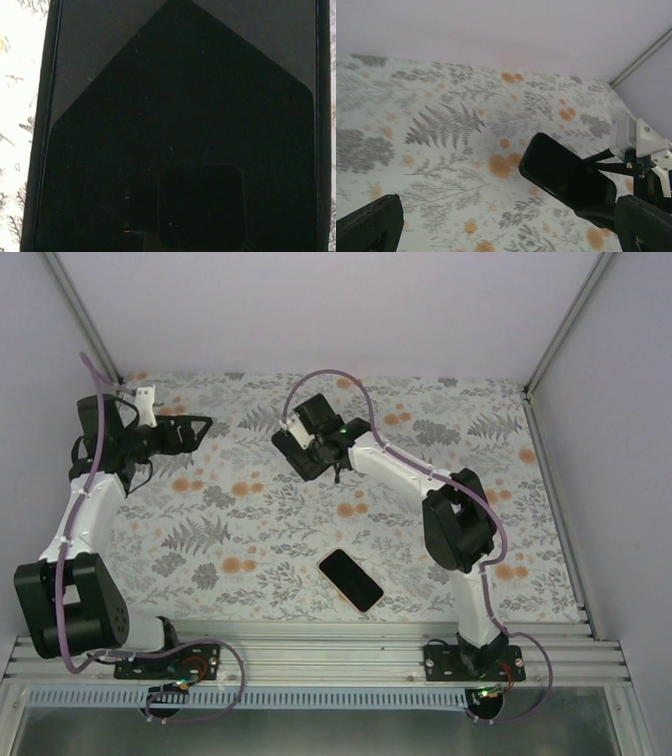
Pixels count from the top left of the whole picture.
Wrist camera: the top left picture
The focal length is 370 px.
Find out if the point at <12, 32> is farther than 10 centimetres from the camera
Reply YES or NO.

YES.

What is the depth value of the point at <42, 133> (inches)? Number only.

4

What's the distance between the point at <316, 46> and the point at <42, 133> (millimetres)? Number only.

70

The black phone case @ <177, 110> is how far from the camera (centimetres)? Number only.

9

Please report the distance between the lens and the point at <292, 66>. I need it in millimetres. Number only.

91

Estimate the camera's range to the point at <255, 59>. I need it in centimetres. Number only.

9

